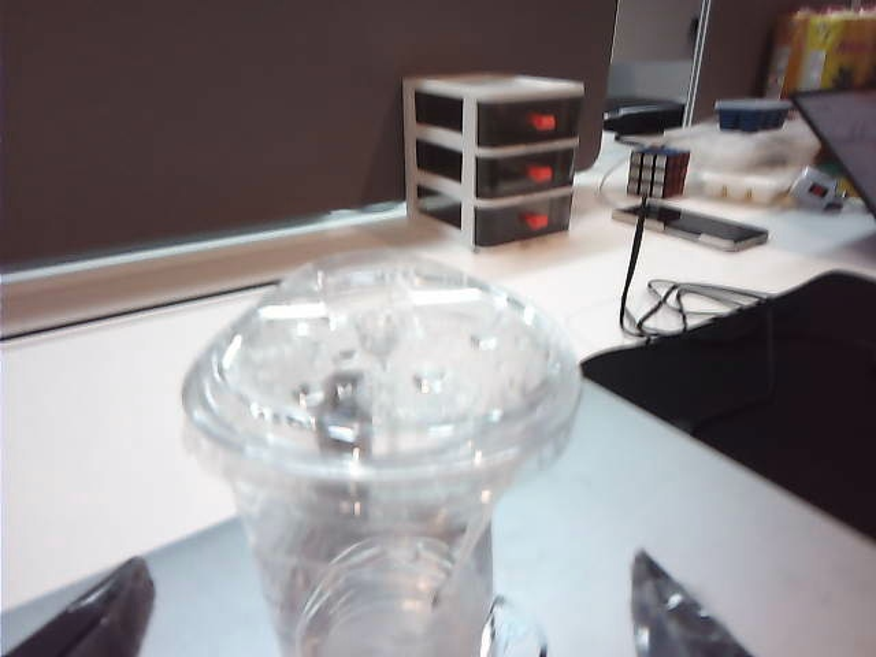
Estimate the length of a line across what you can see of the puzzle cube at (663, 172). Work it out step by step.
Real size ≈ 7.2 cm
Edge pixels: (630, 169), (685, 175)
Size in the image = √((685 - 630)² + (175 - 169)²) = 55 px
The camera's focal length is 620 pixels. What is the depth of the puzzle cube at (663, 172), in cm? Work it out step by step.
Distance = focal length · real size / size in the image = 620 · 7.2 / 55 = 81.2 cm
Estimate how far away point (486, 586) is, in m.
0.237
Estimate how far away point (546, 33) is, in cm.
77.5
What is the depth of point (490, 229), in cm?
64.1
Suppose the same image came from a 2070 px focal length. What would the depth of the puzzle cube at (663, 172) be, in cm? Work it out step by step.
Distance = focal length · real size / size in the image = 2070 · 7.2 / 55 = 271.0 cm
